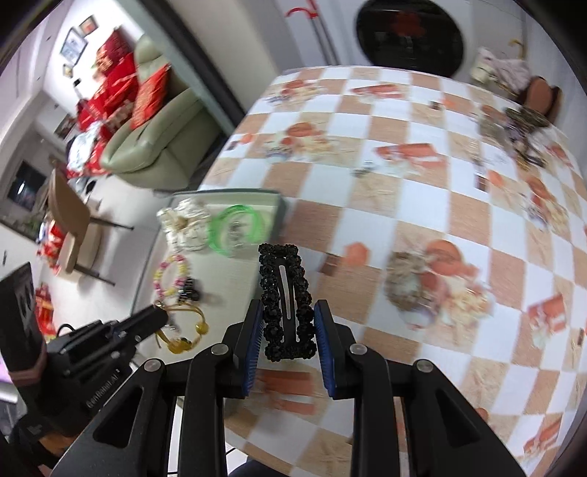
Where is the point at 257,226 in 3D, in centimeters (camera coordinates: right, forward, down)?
(-3.9, 29.1, -3.2)

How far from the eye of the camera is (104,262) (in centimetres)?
145.0

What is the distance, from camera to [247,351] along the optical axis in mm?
77

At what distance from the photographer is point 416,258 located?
223 mm

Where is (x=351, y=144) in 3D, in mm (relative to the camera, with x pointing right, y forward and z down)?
(97, 307, -163)

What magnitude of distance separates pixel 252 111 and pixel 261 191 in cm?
26.9

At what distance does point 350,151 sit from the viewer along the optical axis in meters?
0.303

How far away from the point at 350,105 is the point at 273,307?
0.388 meters

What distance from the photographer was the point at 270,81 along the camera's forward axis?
771 millimetres

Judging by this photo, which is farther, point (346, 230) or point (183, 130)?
point (183, 130)

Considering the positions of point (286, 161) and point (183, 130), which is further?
point (183, 130)

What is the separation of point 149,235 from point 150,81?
103.7 cm

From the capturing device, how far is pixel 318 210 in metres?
0.286

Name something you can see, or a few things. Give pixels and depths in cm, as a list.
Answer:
- black hair clip [285, 294]: 12.7 cm

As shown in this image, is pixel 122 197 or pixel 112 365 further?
pixel 122 197

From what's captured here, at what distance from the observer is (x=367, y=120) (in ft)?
1.029

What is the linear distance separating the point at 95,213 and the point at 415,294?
2.982m

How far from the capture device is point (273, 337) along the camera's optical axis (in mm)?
113
